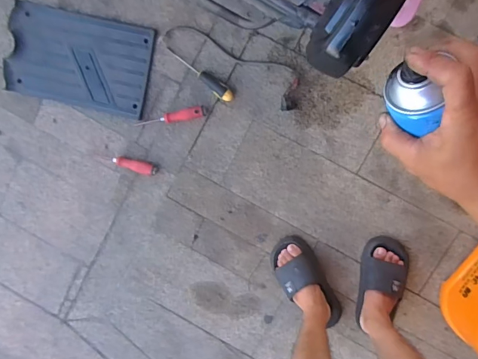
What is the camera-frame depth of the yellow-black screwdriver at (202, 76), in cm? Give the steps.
Edge pixels: (170, 48), (227, 102)
Actual size across the view ≈ 20.3 cm
Size in pixels = √((227 - 170)² + (102 - 48)²) = 79 px
Focal length ≈ 410 px
Distance = focal length × actual size / size in pixels = 410 × 20.3 / 79 = 105.4 cm
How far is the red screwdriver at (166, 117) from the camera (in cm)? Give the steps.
Edge pixels: (135, 124), (206, 109)
Actual size across the view ≈ 19.3 cm
Size in pixels = √((206 - 135)² + (124 - 109)²) = 73 px
Distance = focal length × actual size / size in pixels = 410 × 19.3 / 73 = 108.4 cm
